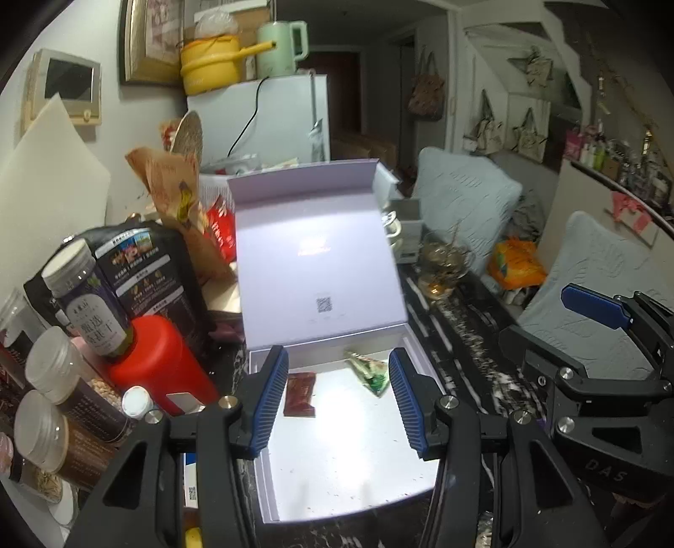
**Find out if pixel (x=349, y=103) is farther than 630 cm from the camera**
Nope

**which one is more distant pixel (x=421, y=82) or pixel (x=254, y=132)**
pixel (x=421, y=82)

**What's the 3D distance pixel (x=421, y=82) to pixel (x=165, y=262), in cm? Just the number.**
232.3

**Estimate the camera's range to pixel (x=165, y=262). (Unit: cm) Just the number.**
27.5

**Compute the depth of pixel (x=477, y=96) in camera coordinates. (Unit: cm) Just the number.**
133.7

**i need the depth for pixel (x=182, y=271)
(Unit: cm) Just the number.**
30.0

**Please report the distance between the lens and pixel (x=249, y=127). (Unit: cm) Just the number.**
75.4

